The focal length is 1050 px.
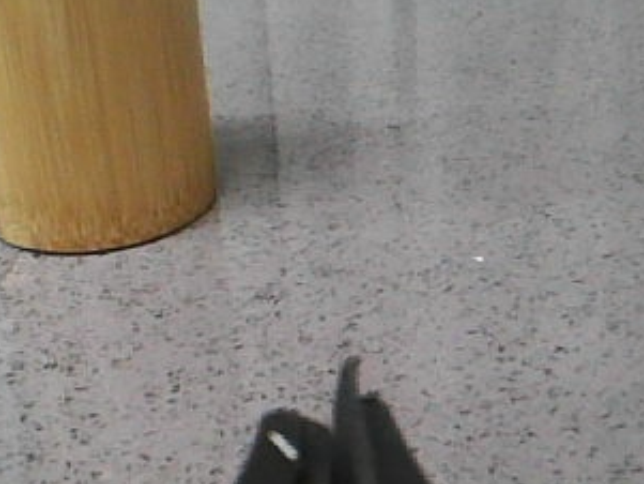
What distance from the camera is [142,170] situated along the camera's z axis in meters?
0.333

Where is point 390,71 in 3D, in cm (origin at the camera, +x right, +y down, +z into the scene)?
(3.1, -7.8, 48.1)

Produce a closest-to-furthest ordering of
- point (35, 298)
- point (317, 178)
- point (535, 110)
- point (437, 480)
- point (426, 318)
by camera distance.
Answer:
point (437, 480) → point (426, 318) → point (35, 298) → point (317, 178) → point (535, 110)

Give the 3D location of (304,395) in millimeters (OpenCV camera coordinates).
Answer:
(-4, 38, 267)

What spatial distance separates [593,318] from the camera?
0.290 m

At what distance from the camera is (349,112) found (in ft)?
1.444

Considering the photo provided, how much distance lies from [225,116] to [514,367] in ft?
0.697

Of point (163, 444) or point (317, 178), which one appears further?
point (317, 178)

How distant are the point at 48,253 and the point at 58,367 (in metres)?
0.068

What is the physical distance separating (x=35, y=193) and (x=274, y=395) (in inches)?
4.49

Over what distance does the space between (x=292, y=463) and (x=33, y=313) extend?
226 millimetres

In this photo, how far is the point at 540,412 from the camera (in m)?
0.255

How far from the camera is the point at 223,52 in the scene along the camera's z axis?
523 millimetres

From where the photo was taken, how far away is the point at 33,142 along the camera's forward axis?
0.322m

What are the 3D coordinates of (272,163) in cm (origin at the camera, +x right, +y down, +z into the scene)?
(-1.9, -2.9, 39.5)

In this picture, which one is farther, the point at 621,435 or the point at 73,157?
the point at 73,157

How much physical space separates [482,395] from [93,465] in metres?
0.095

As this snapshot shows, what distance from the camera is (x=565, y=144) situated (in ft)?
1.293

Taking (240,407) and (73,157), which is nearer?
(240,407)

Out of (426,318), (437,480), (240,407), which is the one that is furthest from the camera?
(426,318)

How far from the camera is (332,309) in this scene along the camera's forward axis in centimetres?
30.2

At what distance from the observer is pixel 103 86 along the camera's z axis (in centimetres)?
31.6

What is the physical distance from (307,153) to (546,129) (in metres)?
0.093
